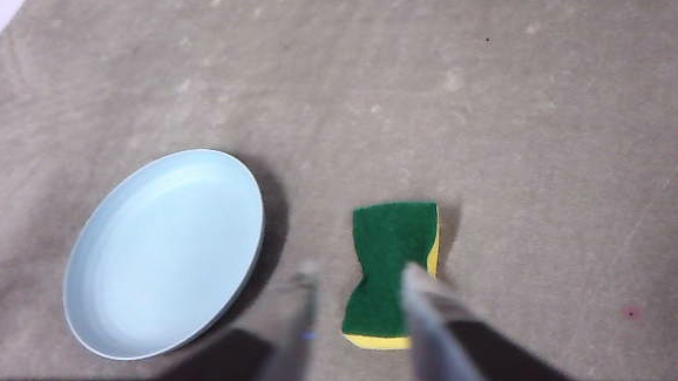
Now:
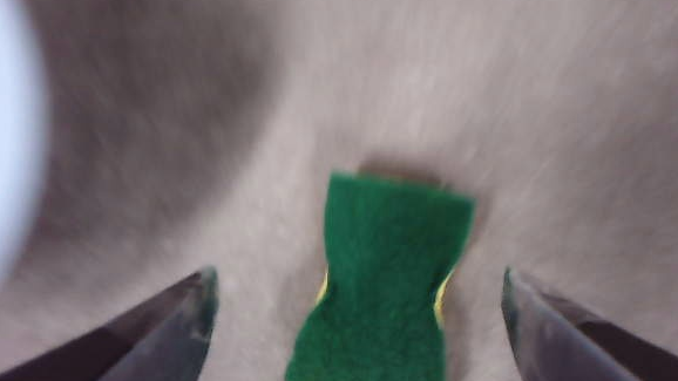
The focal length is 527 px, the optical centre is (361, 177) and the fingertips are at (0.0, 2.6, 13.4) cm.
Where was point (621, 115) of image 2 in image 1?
[529, 143]
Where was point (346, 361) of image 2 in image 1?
[376, 310]
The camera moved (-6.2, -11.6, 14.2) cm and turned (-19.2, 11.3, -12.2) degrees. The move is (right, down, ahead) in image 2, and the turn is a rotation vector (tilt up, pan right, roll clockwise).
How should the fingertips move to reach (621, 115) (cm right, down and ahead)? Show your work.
Same point in image 1: (529, 143)
Lens distortion: small
Corrected for the turn = (529, 143) rotated by (19.2, -11.3, 12.2) degrees = (450, -11)
Shift in x = 450 - 621 = -171 px
Pixels from centre = 450 - 361 = 89 px
Depth = (focal length * move right - pixels from centre * move ahead) / shift = (527 * (-6.2) - 89 * 14.2) / (-171) = (-3267.4 - 1263.8) / (-171) = -4531.2 / (-171) = 26.5 cm
Right of the camera ≈ 12.9 cm
Down from the camera ≈ -3.1 cm
From the fingertips = (right, down, depth) - fingertips = (12.9, -3.1, 26.5) - (0.0, 2.6, 13.4) = (12.9, -5.7, 13.1) cm
If I closed now, would that point be between the fingertips? no
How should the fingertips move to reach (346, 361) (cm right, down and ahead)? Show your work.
Same point in image 1: (376, 310)
Lens distortion: small
Corrected for the turn = (376, 310) rotated by (19.2, -11.3, 12.2) degrees = (262, 121)
Shift in y = 121 - 361 = -240 px
Pixels from centre = 121 - 177 = -56 px
Depth = (focal length * move down - pixels from centre * move ahead) / shift = (527 * (-11.6) - (-56) * 14.2) / (-240) = (-6113.2 - (-795.2)) / (-240) = -5318 / (-240) = 22.2 cm
Right of the camera = (x - centre x) * depth / focal length = (346 - 361) * 22.2 / 527 = -0.6 cm
Down from the camera = (y - centre y) * depth / focal length = (361 - 177) * 22.2 / 527 = 7.8 cm
From the fingertips = (right, down, depth) - fingertips = (-0.6, 7.8, 22.2) - (0.0, 2.6, 13.4) = (-0.6, 5.2, 8.8) cm
If I closed now, would that point be between the fingertips? no
